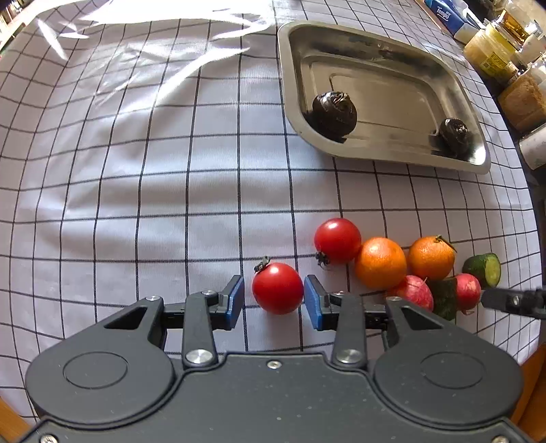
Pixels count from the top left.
Prompt: What's the z-distance of the surface at [70, 120] from the camera in millimeters? Format: JSON
Response: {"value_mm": 191}

Prompt: Measure the straight-line distance from the surface at [326, 182] to the surface at [146, 273]. [millimeters] Format: JSON
Response: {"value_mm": 163}

Prompt: the depth at the surface at [96, 173] in millimeters? Format: JSON
Response: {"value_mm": 184}

Prompt: Tell me how far into the scene the surface at [159, 72] sits, measured from the camera. [millimeters] Format: JSON
Response: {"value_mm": 217}

